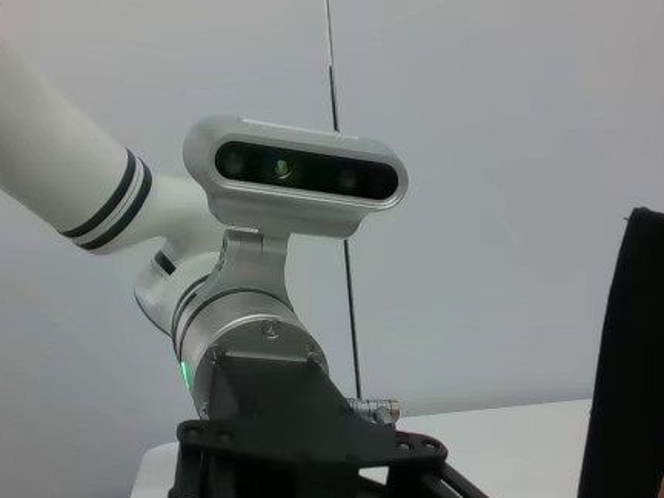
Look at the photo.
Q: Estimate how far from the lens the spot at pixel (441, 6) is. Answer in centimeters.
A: The depth is 77.1 centimeters.
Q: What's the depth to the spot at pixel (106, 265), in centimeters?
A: Roughly 79.1 centimeters from the viewpoint.
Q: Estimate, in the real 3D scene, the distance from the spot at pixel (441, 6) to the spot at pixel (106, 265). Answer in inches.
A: Best guess: 13.9 inches.
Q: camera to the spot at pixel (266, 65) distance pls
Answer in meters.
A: Close to 0.765 meters.
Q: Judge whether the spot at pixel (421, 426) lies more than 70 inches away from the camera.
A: no
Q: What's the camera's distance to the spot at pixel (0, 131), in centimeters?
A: Somewhere near 44.4 centimeters.
